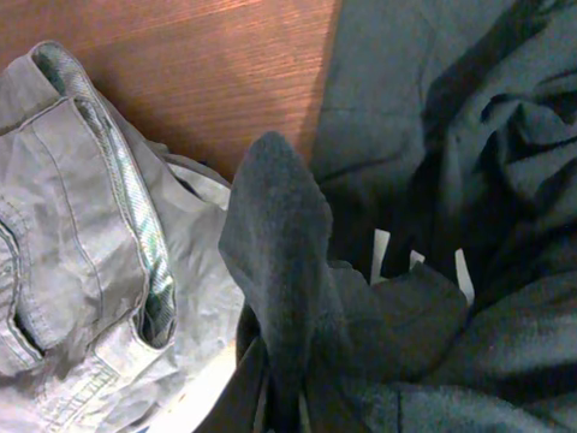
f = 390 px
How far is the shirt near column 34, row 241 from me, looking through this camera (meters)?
Roughly 0.256 meters from the viewpoint.
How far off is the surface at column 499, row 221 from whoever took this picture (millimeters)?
I'd estimate 247 millimeters.
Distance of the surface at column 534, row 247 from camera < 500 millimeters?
yes
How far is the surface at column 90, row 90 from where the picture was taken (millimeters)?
That's 268 millimeters.
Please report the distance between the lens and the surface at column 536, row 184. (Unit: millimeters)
Depth: 236 millimeters.
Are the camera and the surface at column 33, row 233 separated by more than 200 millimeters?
yes
